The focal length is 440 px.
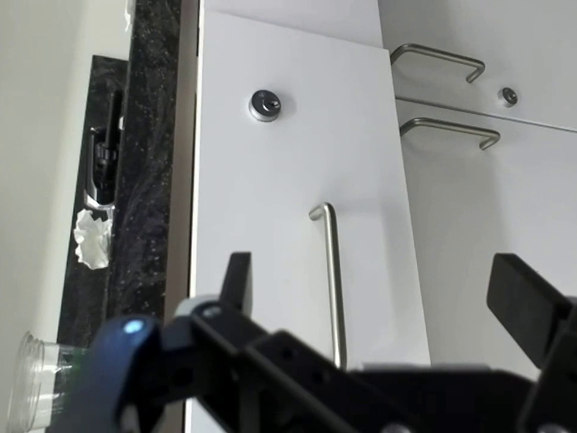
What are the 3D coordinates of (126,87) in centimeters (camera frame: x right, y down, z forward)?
(-12.5, -9.9, 33.9)

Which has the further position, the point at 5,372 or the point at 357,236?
the point at 5,372

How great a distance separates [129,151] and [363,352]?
0.701 feet

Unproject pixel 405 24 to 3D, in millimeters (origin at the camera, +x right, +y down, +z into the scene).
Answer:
(132, -218, 501)

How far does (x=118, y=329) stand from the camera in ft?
0.34

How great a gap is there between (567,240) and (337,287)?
359mm

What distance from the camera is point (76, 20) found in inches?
38.50

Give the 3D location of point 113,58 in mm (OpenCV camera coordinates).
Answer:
(-382, -346, 961)

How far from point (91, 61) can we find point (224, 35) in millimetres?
746

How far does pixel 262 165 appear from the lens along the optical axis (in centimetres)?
29.7

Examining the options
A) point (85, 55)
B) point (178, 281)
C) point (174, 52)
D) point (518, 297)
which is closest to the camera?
point (518, 297)

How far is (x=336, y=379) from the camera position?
0.273 feet

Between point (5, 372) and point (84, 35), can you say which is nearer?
point (5, 372)

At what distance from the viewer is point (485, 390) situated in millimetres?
89

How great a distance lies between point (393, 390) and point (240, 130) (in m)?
0.24

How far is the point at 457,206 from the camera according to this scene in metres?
0.44

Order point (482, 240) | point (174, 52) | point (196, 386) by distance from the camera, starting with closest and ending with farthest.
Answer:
point (196, 386) → point (174, 52) → point (482, 240)

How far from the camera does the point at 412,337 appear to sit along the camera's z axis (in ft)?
0.95

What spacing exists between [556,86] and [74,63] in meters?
0.90

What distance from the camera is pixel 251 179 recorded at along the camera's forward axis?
290 mm

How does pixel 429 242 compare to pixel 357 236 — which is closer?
pixel 357 236

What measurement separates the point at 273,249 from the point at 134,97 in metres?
0.17

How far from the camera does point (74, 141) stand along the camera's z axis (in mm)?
887
